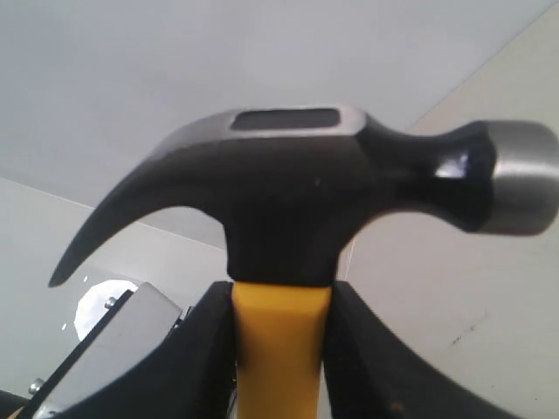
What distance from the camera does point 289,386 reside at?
104mm

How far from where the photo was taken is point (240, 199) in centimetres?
8.6

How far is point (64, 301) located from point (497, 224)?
1462 mm

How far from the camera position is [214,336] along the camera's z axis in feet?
0.284

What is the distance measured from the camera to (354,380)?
8.2 cm

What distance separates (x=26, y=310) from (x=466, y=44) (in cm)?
134.8

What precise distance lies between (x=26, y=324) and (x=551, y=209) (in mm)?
1468

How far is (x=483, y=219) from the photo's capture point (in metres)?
0.081

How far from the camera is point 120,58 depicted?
71.6 cm

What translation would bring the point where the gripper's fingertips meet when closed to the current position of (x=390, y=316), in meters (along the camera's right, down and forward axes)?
(0.147, 0.127, 0.448)

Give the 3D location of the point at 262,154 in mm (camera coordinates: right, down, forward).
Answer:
(-3, -8, 82)

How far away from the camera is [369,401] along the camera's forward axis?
0.070 m

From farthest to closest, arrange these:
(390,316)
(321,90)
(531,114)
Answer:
(321,90) > (390,316) > (531,114)

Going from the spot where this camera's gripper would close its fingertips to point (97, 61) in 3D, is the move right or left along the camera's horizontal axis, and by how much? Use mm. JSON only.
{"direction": "left", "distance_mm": 309}

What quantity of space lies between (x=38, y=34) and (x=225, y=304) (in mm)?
779

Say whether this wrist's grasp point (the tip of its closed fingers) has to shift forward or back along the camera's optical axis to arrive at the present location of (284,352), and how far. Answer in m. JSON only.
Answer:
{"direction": "back", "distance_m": 0.020}

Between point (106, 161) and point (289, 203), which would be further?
point (106, 161)

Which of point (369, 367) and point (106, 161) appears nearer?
point (369, 367)

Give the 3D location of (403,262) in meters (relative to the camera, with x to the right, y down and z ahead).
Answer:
(0.170, 0.092, 0.582)

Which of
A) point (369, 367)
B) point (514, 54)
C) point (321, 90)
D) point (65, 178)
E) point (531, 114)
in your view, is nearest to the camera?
point (369, 367)

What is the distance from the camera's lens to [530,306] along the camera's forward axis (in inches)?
13.47

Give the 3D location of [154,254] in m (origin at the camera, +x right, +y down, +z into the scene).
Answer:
(-0.422, 0.205, 1.470)

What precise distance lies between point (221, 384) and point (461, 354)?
1.236 ft

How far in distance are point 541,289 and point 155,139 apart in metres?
0.811

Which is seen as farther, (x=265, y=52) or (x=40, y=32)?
(x=40, y=32)

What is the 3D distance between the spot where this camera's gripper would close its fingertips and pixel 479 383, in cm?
32.8

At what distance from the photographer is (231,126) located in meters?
0.087
